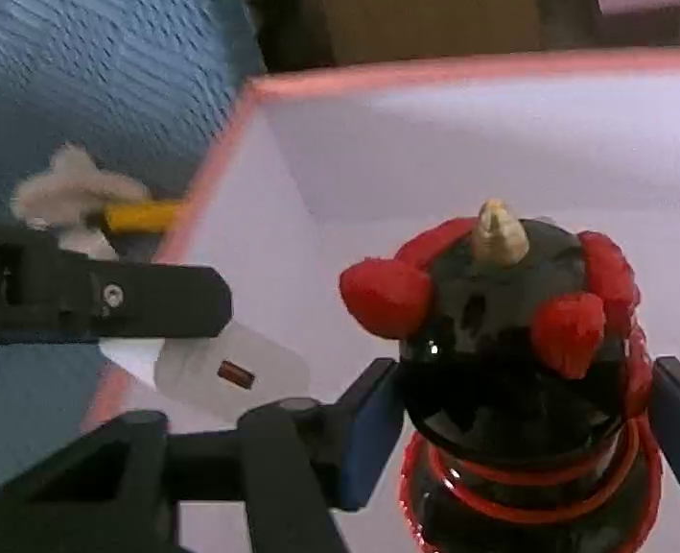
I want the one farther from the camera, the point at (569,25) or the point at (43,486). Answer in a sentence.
Of the point at (569,25) and the point at (43,486), the more remote from the camera is the point at (569,25).
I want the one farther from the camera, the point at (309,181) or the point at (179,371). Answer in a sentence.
Of the point at (309,181) and the point at (179,371), the more remote from the camera is the point at (309,181).
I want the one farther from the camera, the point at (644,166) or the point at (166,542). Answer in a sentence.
Of the point at (644,166) and the point at (166,542), the more remote from the camera is the point at (644,166).
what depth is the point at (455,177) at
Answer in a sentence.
From where the picture was taken, the point at (455,177) is about 43.2 centimetres away.
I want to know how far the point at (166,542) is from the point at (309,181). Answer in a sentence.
Going straight from the point at (166,542) to the point at (309,181) covers 40.5 centimetres.
